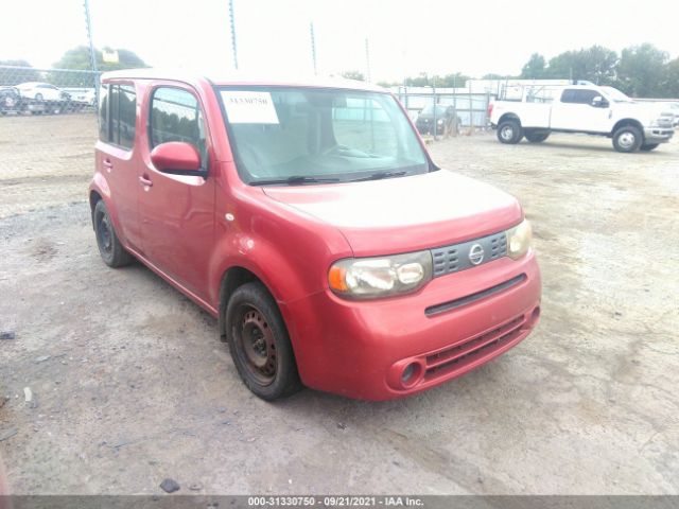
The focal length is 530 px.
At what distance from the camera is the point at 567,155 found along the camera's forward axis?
15750 millimetres

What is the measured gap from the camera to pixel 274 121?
10.8ft

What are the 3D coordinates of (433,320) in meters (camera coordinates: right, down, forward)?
(0.45, 0.32, 2.51)

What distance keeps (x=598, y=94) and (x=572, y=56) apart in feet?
183

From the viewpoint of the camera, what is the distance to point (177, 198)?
3492 mm

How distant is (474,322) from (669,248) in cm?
471

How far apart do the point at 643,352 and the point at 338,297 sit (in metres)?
2.45

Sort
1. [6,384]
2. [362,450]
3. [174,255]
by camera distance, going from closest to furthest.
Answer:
[362,450]
[6,384]
[174,255]

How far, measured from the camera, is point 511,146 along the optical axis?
18000mm

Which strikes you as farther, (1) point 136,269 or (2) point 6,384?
(1) point 136,269

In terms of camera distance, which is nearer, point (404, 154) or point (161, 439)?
point (161, 439)

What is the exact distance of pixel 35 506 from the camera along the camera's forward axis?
227 centimetres

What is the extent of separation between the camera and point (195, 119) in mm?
3316

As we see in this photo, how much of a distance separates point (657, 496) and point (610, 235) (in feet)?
16.1

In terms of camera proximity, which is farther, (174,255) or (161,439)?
(174,255)

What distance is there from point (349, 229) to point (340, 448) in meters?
1.11

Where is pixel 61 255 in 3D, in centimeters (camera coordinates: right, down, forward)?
(-296, 1, 559)

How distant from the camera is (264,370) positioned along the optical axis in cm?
299

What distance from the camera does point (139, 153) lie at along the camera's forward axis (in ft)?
13.1

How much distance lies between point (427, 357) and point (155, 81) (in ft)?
9.29

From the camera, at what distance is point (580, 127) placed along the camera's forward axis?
55.9 feet

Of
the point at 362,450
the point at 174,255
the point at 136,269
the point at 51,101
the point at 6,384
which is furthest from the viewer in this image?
the point at 51,101

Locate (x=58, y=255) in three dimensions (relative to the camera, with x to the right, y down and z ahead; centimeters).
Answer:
(-298, 1, 559)
